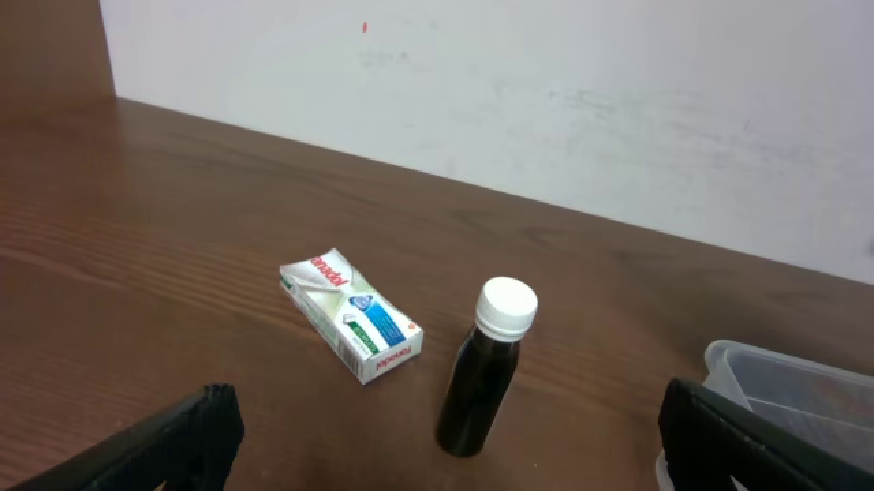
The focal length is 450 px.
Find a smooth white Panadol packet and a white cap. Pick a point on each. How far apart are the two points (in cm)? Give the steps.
Smooth white Panadol packet: at (372, 334), depth ≈ 29.5 cm
White cap: at (508, 299), depth ≈ 22.2 cm
Difference in the image plane ≈ 8.6 cm
Depth difference = 29.5 - 22.2 = 7.3 cm
Total distance = √(difference in the image plane² + depth difference²) = √(8.6² + 7.3²) = 11.3 cm
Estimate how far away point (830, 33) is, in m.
0.465
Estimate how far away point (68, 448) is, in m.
0.227
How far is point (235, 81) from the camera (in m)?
0.596
